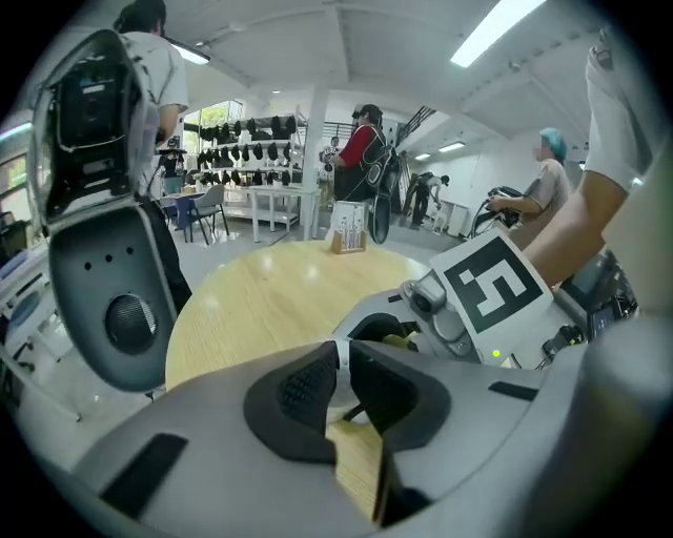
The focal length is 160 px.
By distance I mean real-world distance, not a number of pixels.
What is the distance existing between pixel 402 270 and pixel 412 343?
33.1cm

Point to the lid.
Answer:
(341,356)

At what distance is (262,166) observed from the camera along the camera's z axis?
2178 mm

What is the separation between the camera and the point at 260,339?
19.1cm

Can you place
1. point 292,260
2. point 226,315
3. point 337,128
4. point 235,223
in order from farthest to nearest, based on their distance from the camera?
point 337,128 > point 235,223 > point 292,260 > point 226,315

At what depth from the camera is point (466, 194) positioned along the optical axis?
10.458 feet

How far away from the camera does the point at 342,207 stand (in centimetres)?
41.1

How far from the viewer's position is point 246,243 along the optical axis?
6.620 ft

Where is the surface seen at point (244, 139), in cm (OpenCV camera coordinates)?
(-154.7, -210.4, 200.1)

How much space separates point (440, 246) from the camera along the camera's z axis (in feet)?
9.967

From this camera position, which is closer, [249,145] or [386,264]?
[386,264]

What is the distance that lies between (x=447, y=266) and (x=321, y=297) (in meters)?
0.219

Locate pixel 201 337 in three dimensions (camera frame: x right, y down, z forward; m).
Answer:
(-0.188, 0.101, 0.168)

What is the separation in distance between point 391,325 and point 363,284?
8.10 inches

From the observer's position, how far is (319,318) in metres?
0.241

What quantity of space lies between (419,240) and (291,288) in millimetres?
3324

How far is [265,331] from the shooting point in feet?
0.669

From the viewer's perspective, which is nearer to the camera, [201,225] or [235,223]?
[201,225]
